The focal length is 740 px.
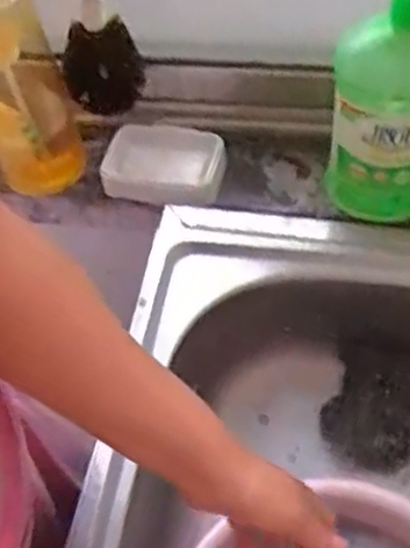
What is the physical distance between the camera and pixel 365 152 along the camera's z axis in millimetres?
694

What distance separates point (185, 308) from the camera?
27.80 inches

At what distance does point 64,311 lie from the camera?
0.453m

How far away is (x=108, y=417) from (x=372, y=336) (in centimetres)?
35.1

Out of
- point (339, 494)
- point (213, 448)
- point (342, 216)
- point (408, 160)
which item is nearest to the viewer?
point (213, 448)

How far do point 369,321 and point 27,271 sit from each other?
39.0 centimetres

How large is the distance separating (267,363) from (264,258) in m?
0.120

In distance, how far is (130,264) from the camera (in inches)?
32.99

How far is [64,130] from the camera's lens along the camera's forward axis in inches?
32.07

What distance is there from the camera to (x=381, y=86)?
0.665 m

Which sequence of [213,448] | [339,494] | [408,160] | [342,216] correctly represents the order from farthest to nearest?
1. [342,216]
2. [408,160]
3. [339,494]
4. [213,448]

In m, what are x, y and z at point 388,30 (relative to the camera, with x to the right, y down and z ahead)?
(0.157, -0.208, 0.643)

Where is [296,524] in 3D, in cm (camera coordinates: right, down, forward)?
(5.9, 16.2, 46.5)

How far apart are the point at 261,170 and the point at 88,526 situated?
0.428 m

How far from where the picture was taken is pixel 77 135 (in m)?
0.825

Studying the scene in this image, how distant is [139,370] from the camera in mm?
460

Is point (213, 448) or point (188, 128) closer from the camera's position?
point (213, 448)

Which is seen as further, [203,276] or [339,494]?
[203,276]

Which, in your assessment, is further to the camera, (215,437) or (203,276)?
(203,276)

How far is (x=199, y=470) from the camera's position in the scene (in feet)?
1.523

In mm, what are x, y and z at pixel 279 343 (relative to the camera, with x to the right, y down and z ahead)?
(77, 72, 763)

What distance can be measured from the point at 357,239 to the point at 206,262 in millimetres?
152

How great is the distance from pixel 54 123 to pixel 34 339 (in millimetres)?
411
